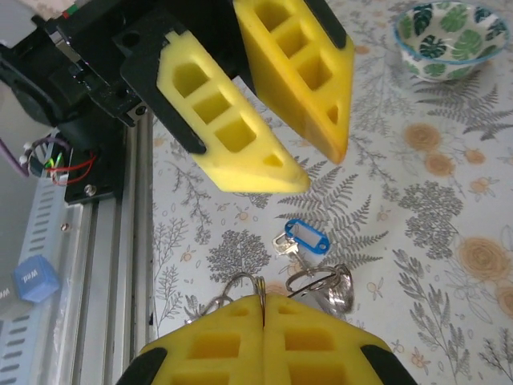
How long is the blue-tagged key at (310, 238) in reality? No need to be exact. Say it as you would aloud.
two inches
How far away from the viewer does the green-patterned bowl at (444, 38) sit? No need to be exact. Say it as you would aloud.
sixteen inches
